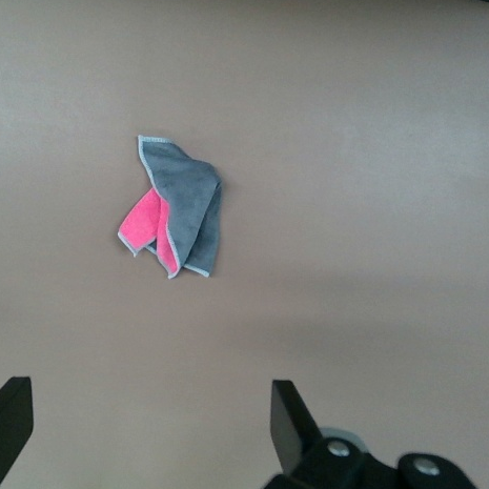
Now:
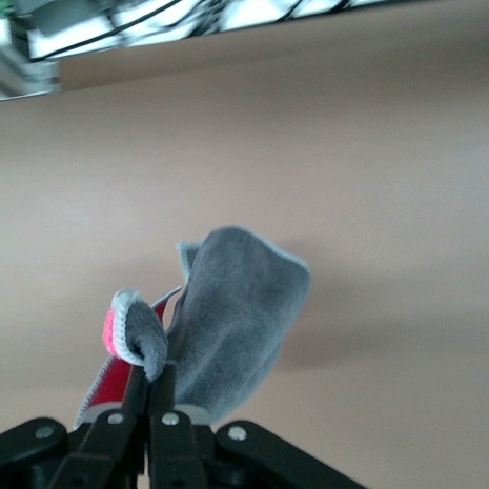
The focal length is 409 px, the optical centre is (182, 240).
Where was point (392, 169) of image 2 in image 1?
[148, 51]
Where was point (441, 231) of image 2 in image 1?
[176, 114]
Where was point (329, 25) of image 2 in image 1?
out of view
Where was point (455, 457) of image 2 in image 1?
[151, 296]
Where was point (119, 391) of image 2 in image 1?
on the gripper
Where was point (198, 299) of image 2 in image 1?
moved
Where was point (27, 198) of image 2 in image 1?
out of view
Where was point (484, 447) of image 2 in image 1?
[172, 290]
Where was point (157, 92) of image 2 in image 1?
out of view
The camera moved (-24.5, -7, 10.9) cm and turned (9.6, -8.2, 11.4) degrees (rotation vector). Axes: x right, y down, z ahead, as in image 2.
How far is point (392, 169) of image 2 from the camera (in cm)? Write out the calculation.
Match in image 1: (148, 51)
Lens distortion: small
Without the rotation = (148, 51) rotated by (-9.6, 8.2, -11.4) degrees = (179, 134)
Parallax in x = 179 − 392 = -213 px
Pixels from centre = 179 − 182 = -3 px
Depth = (focal length × move right − pixels from centre × move ahead) / parallax = (409 × (-24.5) − (-3) × 10.9) / (-213) = (-10020.5 − (-32.7)) / (-213) = -9987.8 / (-213) = 46.9 cm
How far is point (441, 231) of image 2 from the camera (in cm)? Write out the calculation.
Match in image 1: (176, 114)
Lens distortion: small
Without the rotation = (176, 114) rotated by (-9.6, 8.2, -11.4) degrees = (216, 183)
Parallax in x = 216 − 441 = -225 px
Pixels from centre = 216 − 182 = 34 px
Depth = (focal length × move right − pixels from centre × move ahead) / parallax = (409 × (-24.5) − 34 × 10.9) / (-225) = (-10020.5 − 370.6) / (-225) = -10391.1 / (-225) = 46.2 cm
